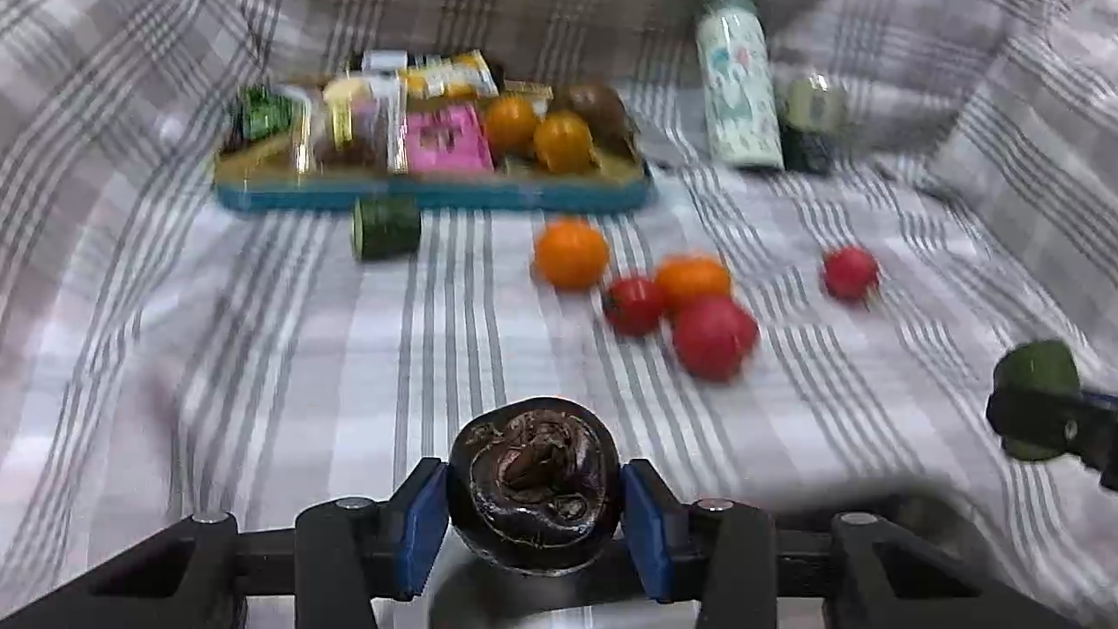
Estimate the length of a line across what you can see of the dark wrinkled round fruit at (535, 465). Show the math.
Actual size ≈ 4.0 cm
Opposite edges: (535, 399), (535, 575)
Size in the image = 575 − 399 = 176 px
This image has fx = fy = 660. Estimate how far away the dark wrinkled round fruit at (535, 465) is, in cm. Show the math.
Distance = focal length × actual size ÷ size in the image = 660 × 4.0 ÷ 176 = 15.0 cm
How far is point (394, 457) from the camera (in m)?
0.257
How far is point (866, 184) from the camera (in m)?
0.577
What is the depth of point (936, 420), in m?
0.312
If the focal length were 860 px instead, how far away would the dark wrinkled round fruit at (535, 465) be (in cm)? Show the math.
Distance = focal length × actual size ÷ size in the image = 860 × 4.0 ÷ 176 = 19.5 cm
